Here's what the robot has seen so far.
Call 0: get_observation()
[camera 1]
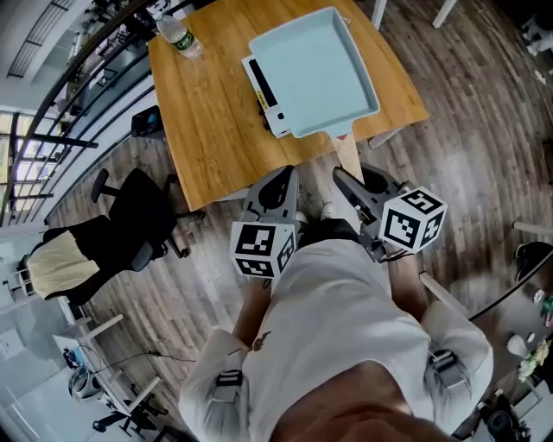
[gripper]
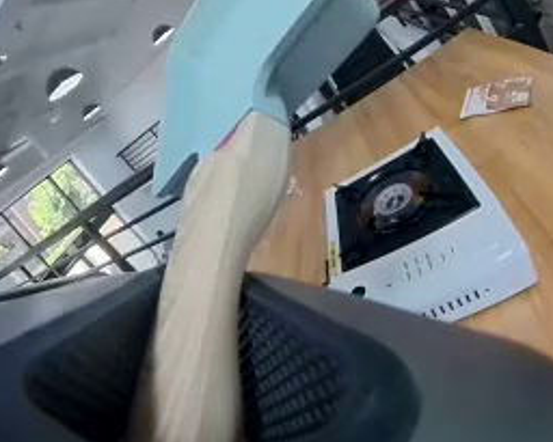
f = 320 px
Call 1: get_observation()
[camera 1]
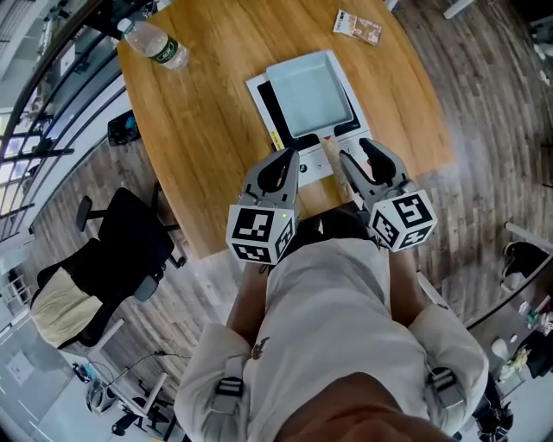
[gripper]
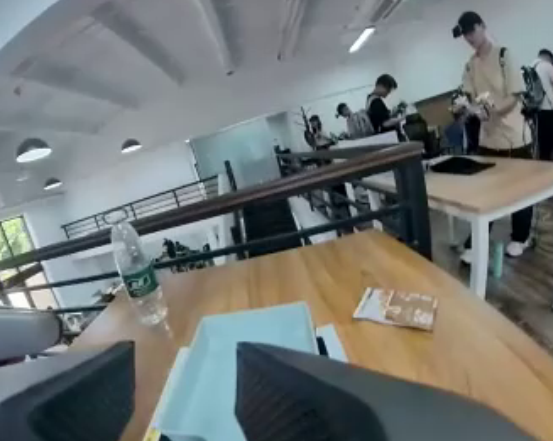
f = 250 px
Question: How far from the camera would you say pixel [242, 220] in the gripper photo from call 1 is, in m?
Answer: 5.37

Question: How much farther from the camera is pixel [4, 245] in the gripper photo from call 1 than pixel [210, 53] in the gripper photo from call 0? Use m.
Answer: 3.30

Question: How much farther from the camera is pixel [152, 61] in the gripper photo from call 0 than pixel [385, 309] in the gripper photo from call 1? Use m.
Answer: 4.34

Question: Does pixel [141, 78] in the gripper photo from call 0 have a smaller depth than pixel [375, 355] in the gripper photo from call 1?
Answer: no

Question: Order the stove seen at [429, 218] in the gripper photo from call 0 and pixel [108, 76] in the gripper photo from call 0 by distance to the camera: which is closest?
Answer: stove seen at [429, 218] in the gripper photo from call 0

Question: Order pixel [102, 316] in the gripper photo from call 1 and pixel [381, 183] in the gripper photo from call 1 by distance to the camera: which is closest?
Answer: pixel [102, 316] in the gripper photo from call 1

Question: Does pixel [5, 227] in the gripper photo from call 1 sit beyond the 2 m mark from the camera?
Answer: yes

